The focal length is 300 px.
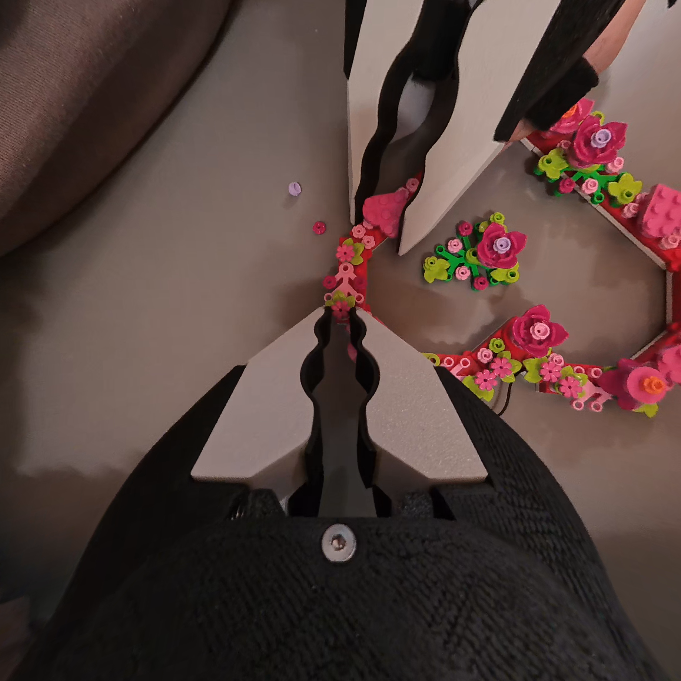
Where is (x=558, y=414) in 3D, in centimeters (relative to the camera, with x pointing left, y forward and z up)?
(-11.5, 15.7, -3.9)

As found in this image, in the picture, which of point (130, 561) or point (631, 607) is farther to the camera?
point (631, 607)

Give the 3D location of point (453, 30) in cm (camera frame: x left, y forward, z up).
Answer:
(-4.8, 12.4, 13.1)

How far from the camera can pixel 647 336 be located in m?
0.157

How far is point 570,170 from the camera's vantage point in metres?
0.159

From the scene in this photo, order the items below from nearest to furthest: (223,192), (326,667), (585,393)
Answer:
(326,667) < (585,393) < (223,192)

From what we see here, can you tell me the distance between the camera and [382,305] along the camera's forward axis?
0.563 ft

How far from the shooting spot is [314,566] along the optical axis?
1.89 inches

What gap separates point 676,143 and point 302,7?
0.243m

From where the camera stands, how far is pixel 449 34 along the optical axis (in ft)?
0.407

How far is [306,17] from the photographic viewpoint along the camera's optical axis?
0.639ft

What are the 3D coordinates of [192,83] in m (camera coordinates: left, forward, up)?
(0.099, 0.197, 0.172)

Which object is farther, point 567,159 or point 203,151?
point 203,151

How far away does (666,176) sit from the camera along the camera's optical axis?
164 mm

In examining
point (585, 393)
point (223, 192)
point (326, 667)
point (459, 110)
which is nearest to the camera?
point (326, 667)

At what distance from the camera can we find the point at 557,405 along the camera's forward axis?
15.7cm

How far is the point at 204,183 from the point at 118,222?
61 mm

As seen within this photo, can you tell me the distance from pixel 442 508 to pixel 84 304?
22.9 cm

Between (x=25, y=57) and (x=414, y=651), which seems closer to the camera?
(x=414, y=651)

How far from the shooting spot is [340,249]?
0.158 m

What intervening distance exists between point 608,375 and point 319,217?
171mm

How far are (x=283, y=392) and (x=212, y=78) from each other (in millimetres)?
230

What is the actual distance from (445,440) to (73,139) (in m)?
0.234
